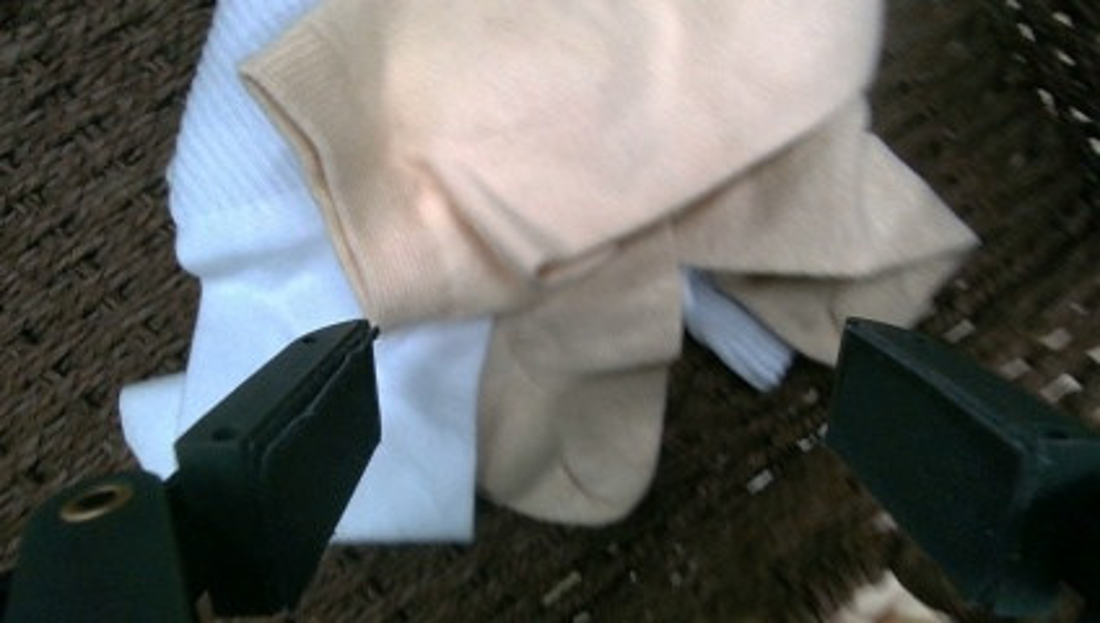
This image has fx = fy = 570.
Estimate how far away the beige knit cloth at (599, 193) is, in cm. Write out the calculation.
Real span ≈ 13.8 cm
Opposite edges: (366, 314), (876, 51)
Span in the image = √((876 − 366)² + (314 − 51)²) = 574 px
Distance = focal length × real span ÷ span in the image = 570 × 13.8 ÷ 574 = 13.7 cm
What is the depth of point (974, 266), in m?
0.185
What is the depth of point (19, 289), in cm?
15.1
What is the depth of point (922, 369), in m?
0.076
